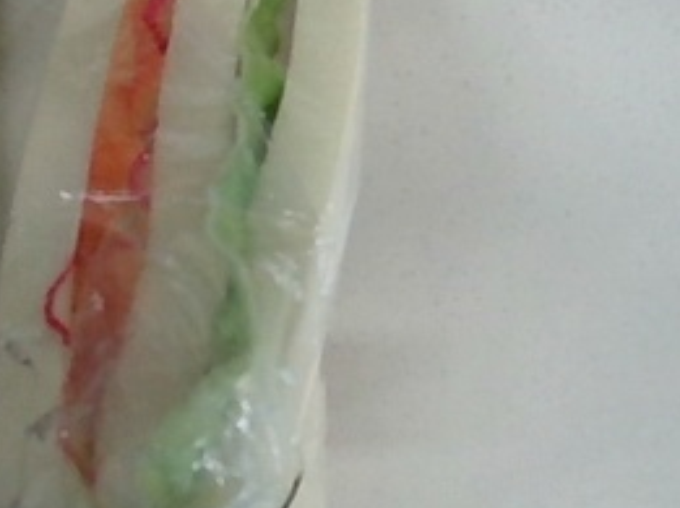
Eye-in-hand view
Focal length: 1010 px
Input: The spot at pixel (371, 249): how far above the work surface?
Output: around 0.0cm
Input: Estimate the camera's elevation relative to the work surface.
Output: around 19.5cm
